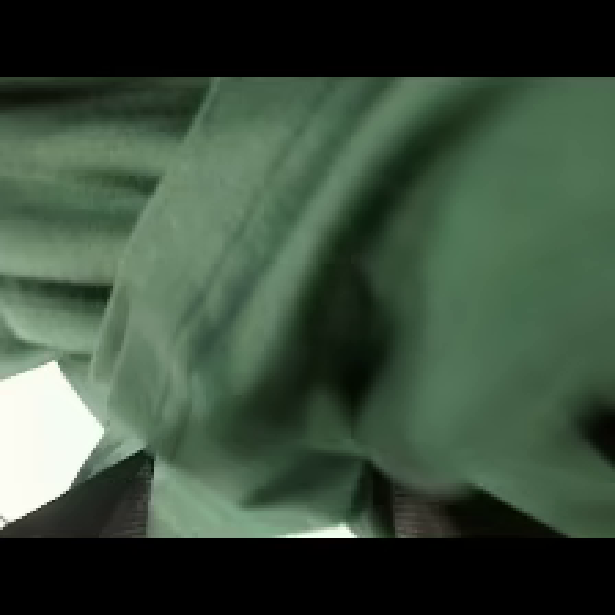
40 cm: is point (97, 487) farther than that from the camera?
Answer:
no
